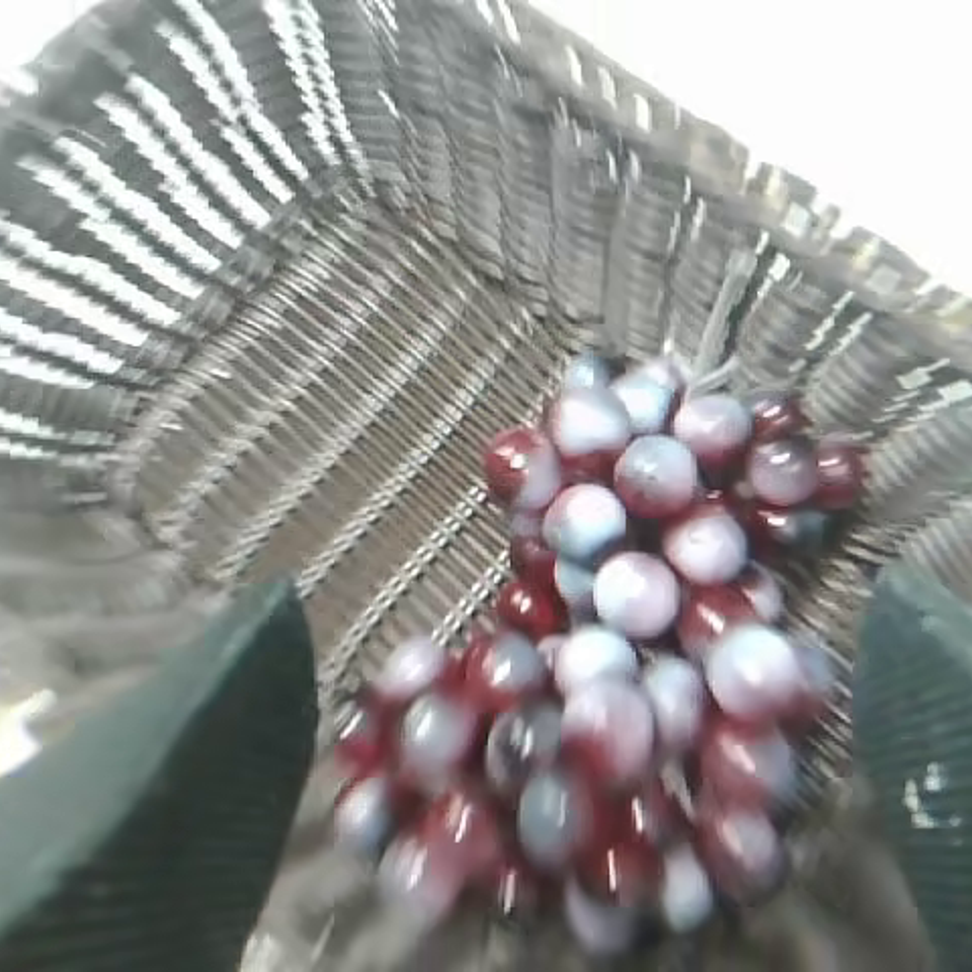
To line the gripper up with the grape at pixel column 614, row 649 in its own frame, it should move 1 centimeter right and 6 centimeters down.
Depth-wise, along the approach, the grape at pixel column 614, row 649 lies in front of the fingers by 8 centimeters.
